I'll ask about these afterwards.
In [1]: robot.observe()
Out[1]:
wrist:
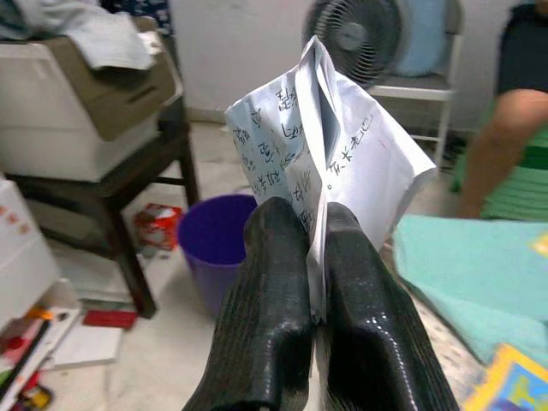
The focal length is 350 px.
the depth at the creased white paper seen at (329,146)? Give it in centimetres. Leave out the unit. 9.7
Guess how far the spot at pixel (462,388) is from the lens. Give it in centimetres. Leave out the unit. 40.1
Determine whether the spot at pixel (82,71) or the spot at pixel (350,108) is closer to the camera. spot at pixel (350,108)
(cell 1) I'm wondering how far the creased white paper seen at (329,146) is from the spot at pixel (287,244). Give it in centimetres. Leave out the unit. 3.9
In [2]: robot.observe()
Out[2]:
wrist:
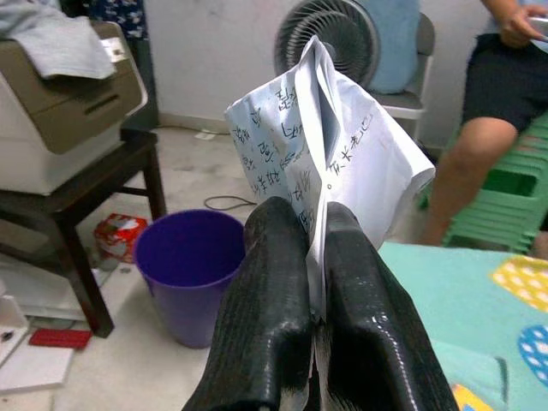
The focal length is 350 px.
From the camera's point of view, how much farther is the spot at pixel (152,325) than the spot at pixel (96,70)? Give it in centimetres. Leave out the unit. 28.0
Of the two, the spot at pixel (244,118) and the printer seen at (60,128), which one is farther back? printer seen at (60,128)
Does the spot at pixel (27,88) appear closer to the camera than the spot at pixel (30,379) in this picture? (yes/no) yes
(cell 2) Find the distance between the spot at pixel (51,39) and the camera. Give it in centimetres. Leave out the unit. 61.4
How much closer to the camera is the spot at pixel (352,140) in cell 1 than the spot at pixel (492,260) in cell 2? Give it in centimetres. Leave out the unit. 53.7
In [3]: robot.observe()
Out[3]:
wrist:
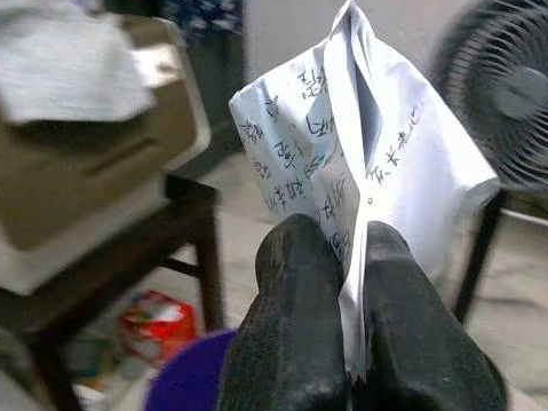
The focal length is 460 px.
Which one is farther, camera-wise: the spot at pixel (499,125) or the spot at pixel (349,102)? spot at pixel (499,125)
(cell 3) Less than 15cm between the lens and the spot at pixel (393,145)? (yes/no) yes
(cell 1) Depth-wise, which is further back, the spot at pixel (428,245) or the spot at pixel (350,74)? spot at pixel (350,74)
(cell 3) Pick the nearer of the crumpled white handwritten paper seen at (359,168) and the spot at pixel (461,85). crumpled white handwritten paper seen at (359,168)
